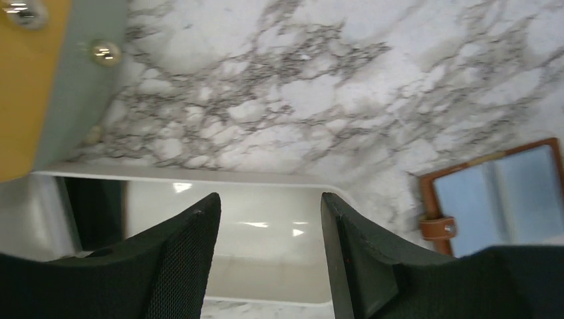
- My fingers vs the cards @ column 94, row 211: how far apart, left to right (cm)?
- 19.7 cm left.
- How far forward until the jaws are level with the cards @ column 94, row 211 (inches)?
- 3.0 in along the approach axis.
